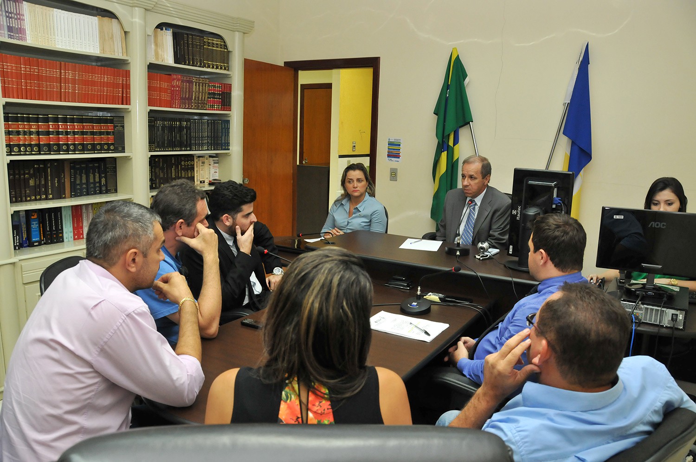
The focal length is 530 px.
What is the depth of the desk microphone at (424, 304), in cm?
230.1
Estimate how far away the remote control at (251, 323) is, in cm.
208.4
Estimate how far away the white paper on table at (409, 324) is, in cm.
211.7
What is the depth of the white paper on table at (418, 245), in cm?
312.7
